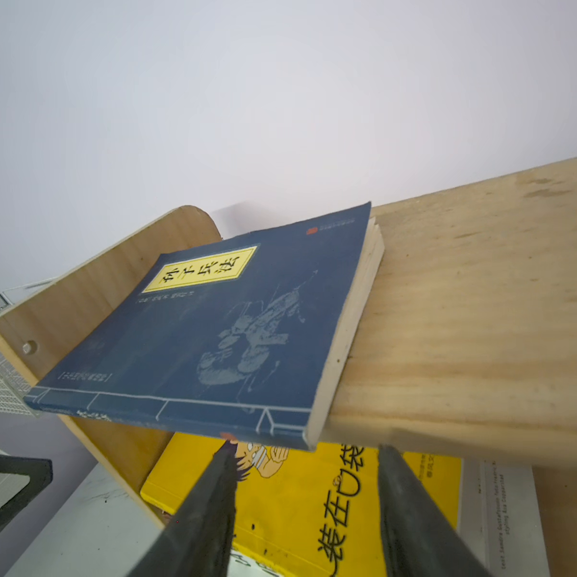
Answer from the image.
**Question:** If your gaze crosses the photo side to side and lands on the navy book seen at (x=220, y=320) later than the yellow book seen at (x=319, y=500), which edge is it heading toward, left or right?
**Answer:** left

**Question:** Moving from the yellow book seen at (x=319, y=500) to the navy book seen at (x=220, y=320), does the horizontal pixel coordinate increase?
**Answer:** no

